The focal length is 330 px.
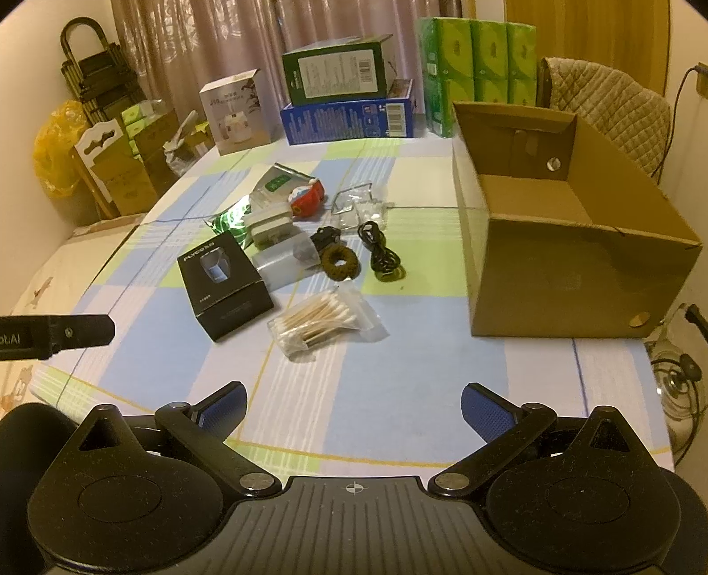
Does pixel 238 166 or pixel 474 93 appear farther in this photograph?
pixel 238 166

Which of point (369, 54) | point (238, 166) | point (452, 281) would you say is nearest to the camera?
point (452, 281)

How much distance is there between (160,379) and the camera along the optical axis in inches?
12.13

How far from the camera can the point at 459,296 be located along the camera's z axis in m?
0.339

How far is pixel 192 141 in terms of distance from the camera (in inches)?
45.94

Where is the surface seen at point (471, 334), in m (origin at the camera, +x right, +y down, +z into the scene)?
(0.110, 0.043, 0.298)

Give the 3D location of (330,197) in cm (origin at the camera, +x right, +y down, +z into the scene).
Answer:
(-3.8, -14.3, 51.9)

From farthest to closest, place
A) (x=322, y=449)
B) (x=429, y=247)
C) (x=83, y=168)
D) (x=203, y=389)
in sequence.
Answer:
(x=83, y=168) > (x=429, y=247) > (x=203, y=389) > (x=322, y=449)

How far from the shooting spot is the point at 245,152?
72.8 cm

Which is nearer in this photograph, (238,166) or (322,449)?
(322,449)

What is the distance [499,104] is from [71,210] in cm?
193.8

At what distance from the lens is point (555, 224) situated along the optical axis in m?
0.199

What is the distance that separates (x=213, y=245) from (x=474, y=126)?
41.6 centimetres

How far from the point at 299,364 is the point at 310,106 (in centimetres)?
56.4

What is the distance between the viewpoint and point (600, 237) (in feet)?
0.640

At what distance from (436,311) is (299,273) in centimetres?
16.4

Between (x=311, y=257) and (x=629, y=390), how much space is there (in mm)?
370

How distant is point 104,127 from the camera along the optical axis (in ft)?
3.919

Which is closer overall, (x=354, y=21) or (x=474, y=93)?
(x=474, y=93)

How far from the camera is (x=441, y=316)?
322 millimetres

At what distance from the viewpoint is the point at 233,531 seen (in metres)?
0.041

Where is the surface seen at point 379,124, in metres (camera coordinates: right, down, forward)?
(0.052, -0.341, 0.639)

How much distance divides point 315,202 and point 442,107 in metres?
0.360
